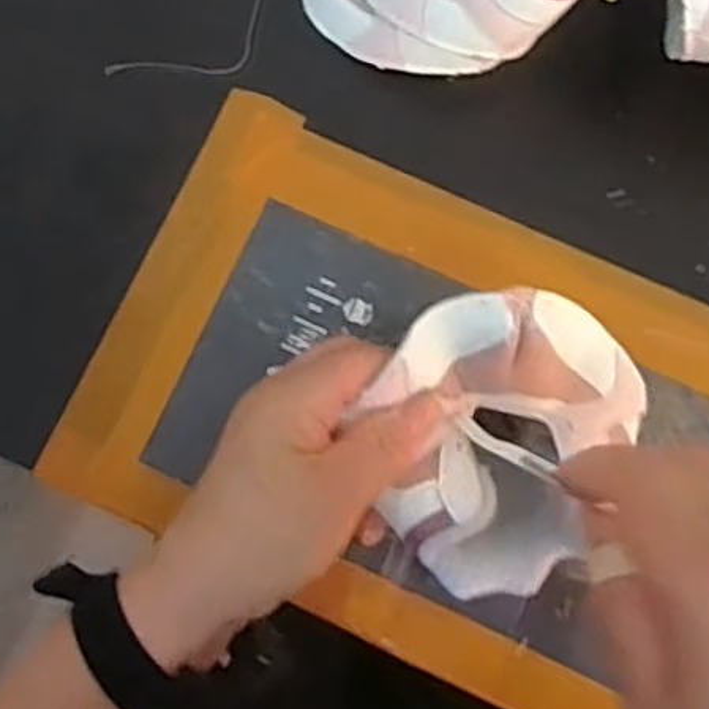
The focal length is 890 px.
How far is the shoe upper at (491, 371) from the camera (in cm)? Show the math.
Endpoints: (512, 288), (512, 596)
Physical span: about 12.6 cm
Span in the image = 596 - 288 = 308 px
Depth = focal length * physical span / span in the image = 890 * 12.6 / 308 = 36.4 cm
